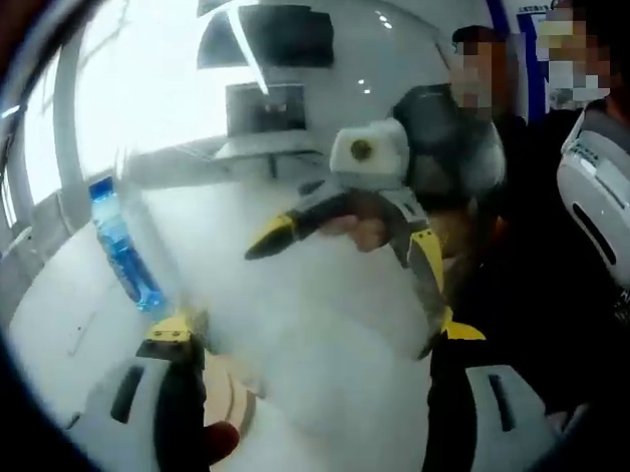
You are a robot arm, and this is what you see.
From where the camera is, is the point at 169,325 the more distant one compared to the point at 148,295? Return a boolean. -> false
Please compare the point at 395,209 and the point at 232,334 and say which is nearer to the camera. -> the point at 395,209
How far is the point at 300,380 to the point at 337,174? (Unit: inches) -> 8.9 inches
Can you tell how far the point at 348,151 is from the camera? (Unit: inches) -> 7.9 inches
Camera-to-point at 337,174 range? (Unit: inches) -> 8.5 inches
